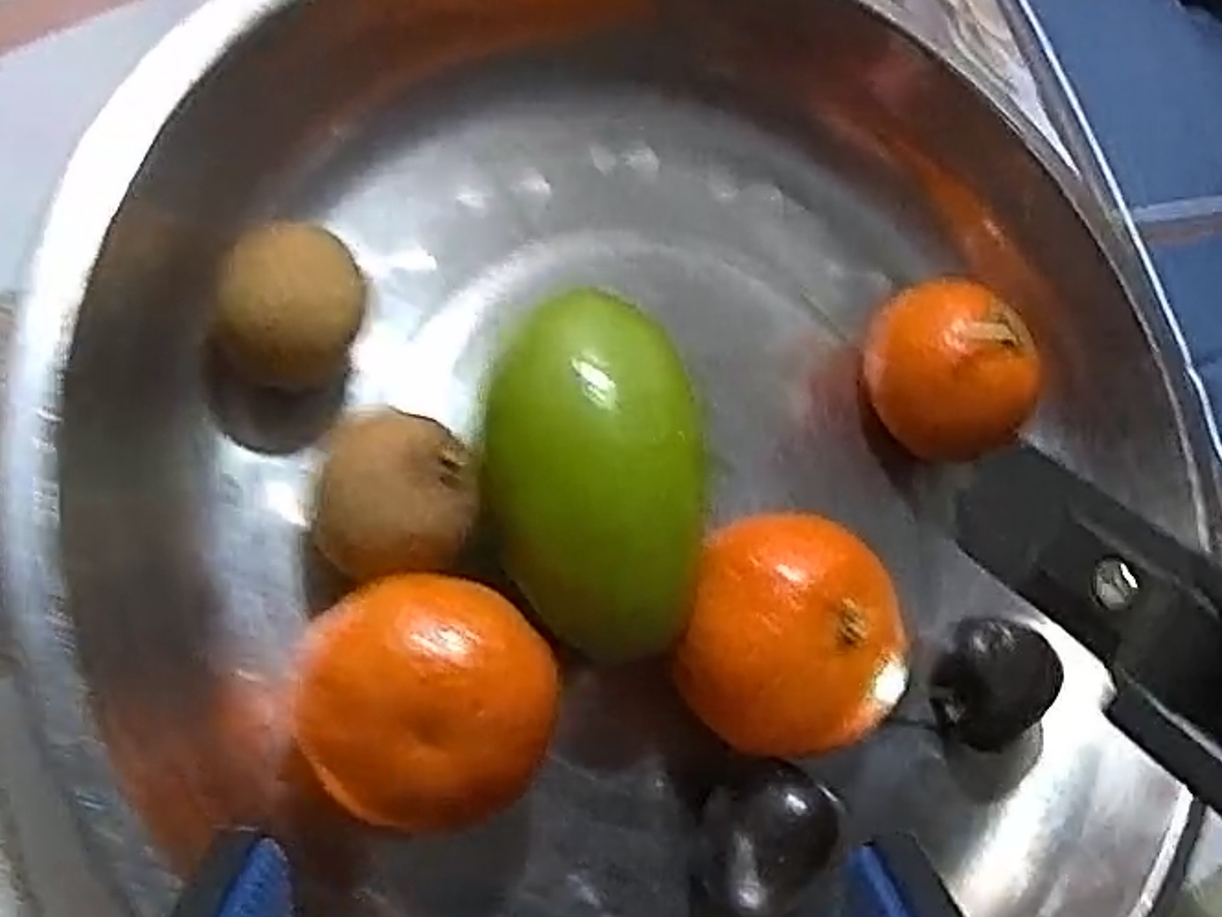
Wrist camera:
Give me a length estimate for the green fruit @ column 591, row 429.
a: 0.057 metres
b: 0.038 metres

a

Looking at the green fruit @ column 591, row 429, how wide is it?
a: 0.057 metres
b: 0.034 metres

b

Is the green fruit @ column 591, row 429 nearer the camera than the steel bowl @ column 519, row 98, or is it the reverse?
a: the steel bowl
b: the green fruit

b

Now find how far the dark round fruit @ column 1000, row 680 is from the steel bowl @ column 519, row 98.
a: 0.089 metres
b: 0.146 metres
c: 0.054 metres

b

Estimate the distance from the camera to the dark round fruit @ column 1000, row 680.
a: 0.317 metres
b: 0.205 metres
c: 0.133 metres
d: 0.086 metres

b

